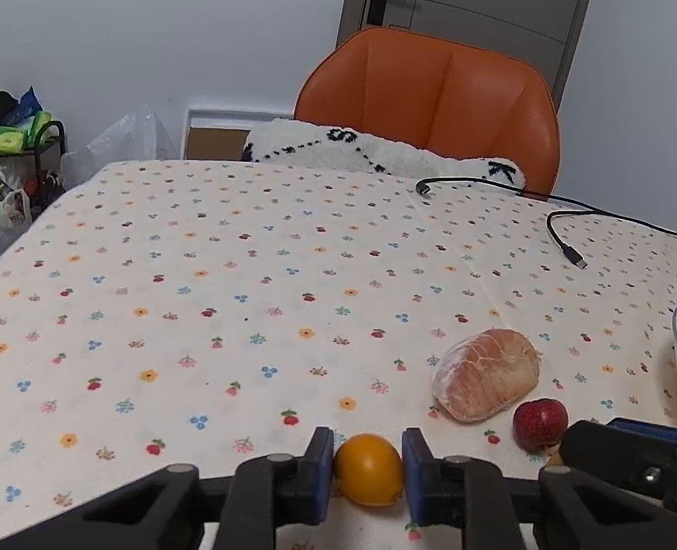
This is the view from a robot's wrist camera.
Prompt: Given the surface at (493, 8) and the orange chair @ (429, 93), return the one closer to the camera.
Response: the orange chair @ (429, 93)

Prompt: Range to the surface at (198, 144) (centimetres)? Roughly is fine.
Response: approximately 150 centimetres

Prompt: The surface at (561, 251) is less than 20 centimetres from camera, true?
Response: no

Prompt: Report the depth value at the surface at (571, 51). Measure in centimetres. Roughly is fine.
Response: approximately 146 centimetres

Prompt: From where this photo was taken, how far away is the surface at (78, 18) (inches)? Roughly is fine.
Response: approximately 50 inches

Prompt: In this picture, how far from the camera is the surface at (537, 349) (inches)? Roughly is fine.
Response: approximately 10 inches

